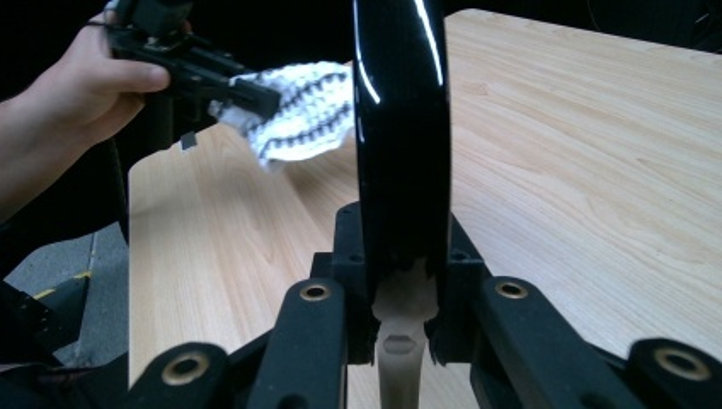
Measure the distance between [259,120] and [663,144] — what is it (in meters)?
0.338

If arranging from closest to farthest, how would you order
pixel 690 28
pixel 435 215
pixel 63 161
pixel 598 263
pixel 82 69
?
pixel 435 215, pixel 598 263, pixel 82 69, pixel 63 161, pixel 690 28

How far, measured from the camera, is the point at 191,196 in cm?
41.4

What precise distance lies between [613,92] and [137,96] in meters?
0.456

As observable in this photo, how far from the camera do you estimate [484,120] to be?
38.5cm

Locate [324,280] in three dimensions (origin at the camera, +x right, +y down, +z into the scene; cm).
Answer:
(-0.7, 1.5, 7.6)

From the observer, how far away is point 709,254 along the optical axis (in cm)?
22.5

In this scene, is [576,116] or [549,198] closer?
[549,198]

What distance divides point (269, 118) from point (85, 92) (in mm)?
143

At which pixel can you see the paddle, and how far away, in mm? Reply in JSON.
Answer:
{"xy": [401, 128], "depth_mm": 58}

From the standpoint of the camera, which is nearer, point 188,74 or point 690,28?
point 188,74

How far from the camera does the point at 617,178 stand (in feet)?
0.939

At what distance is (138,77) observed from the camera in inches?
11.33

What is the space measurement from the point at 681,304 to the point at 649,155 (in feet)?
0.450

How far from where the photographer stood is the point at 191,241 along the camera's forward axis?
0.358 meters

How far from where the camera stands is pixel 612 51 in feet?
1.374

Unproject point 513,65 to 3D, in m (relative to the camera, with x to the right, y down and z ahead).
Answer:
(0.188, -0.170, 0.452)

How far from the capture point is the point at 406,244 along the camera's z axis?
0.065 metres

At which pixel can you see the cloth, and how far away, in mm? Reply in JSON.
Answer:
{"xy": [302, 111], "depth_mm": 304}
